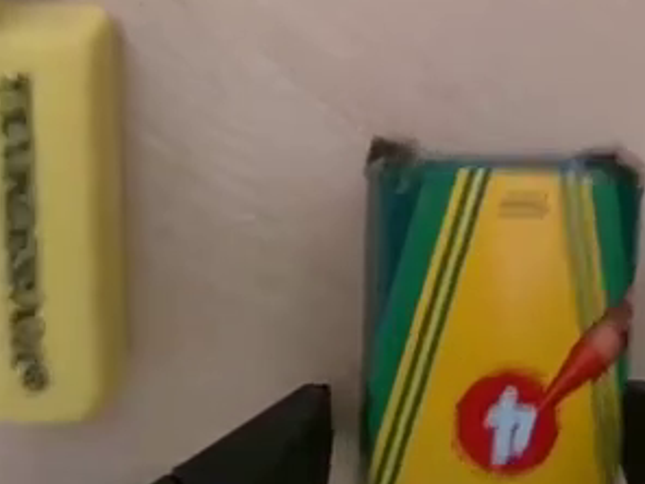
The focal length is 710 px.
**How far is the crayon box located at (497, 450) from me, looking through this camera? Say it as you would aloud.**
Nine centimetres.

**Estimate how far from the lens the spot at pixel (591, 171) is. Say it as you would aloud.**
Nine centimetres.

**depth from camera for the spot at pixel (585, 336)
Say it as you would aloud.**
Nine centimetres.

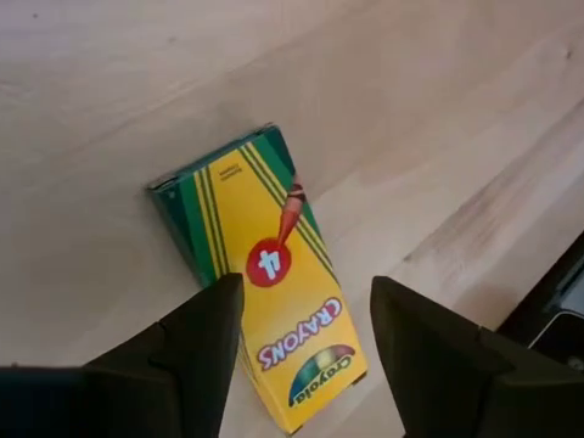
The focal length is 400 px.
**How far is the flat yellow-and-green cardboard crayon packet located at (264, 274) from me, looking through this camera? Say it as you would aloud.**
Twelve centimetres.

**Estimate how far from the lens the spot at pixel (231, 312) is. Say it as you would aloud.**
Nine centimetres.

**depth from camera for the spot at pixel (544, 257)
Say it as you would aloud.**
Twenty-five centimetres.

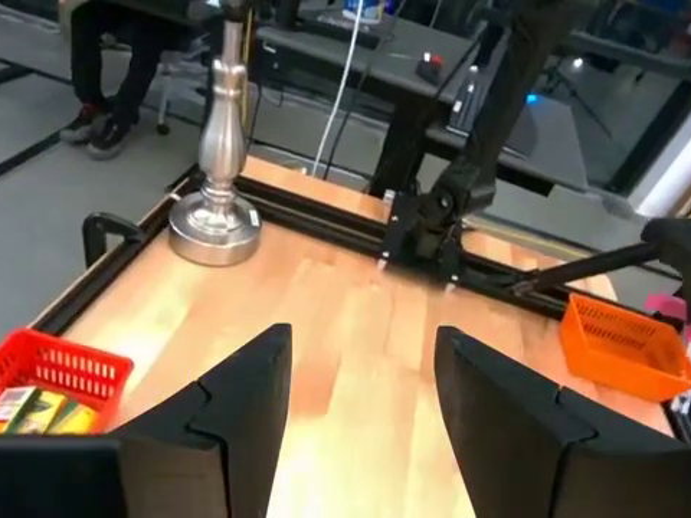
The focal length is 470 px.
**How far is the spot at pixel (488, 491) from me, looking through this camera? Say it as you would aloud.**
Eight centimetres.

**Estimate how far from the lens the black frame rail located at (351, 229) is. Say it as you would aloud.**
Seventy-five centimetres.

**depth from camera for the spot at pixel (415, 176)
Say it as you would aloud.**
One hundred eleven centimetres.

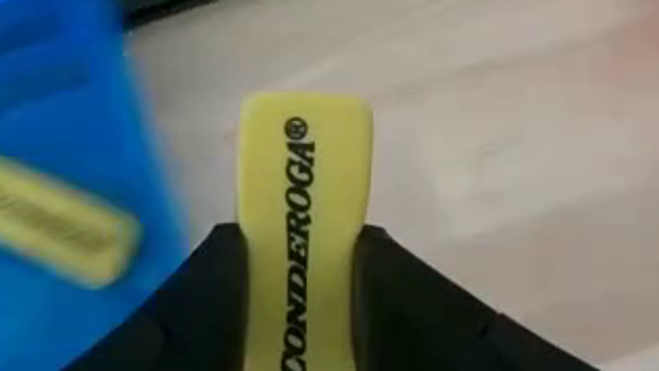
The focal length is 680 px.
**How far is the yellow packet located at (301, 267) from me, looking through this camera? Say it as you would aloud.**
Ten centimetres.

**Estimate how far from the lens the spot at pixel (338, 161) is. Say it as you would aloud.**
Ten centimetres.

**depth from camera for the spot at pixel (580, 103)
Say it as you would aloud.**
Twenty-three centimetres.

